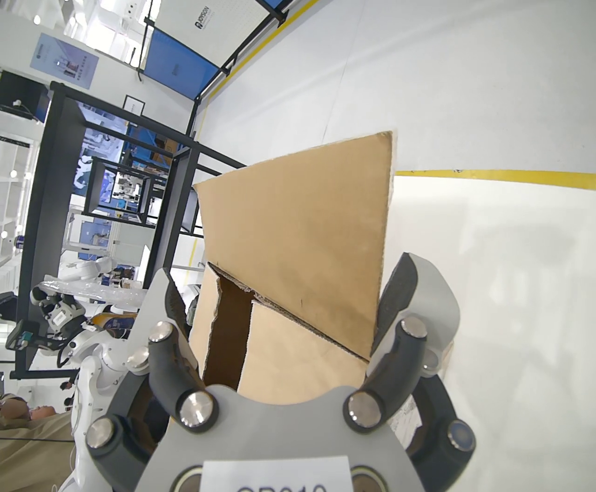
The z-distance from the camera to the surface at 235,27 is 87.3 inches.
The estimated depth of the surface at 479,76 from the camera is 27.2 inches.
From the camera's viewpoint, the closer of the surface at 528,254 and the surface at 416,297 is the surface at 416,297.
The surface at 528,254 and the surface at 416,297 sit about 7.8 inches from each other.
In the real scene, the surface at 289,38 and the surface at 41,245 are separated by 93.5 inches, point to point.
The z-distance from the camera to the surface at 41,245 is 23.0 inches.
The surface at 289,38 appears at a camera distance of 72.5 inches.
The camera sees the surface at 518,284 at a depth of 7.3 inches.
